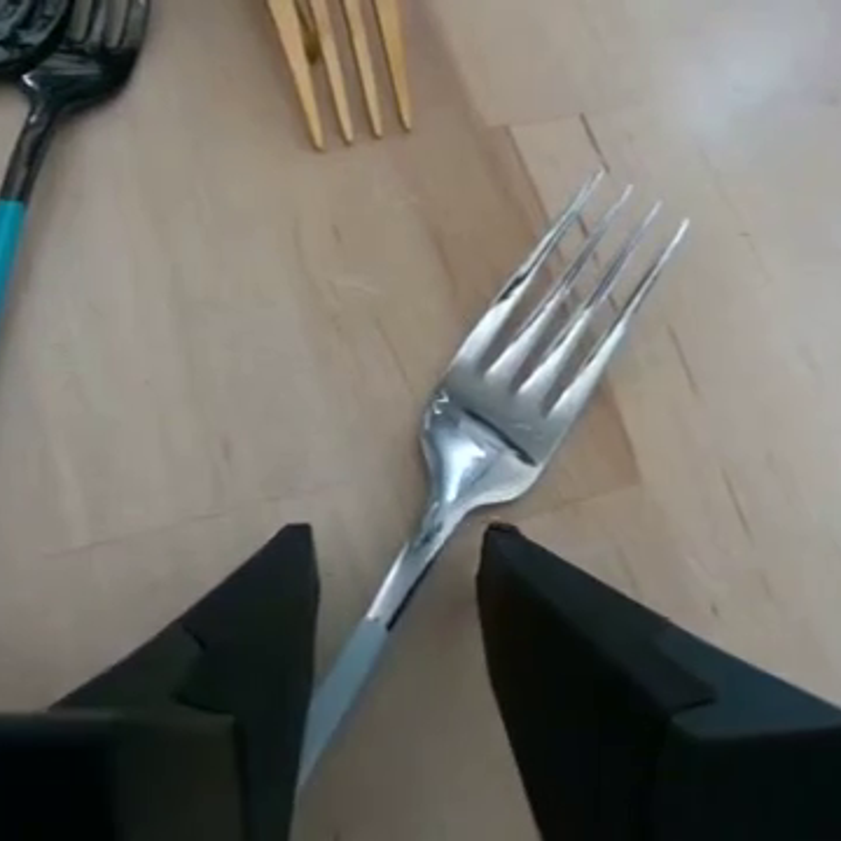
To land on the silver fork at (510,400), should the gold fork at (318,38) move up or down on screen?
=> down
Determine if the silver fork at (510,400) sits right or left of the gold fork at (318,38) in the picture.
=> right
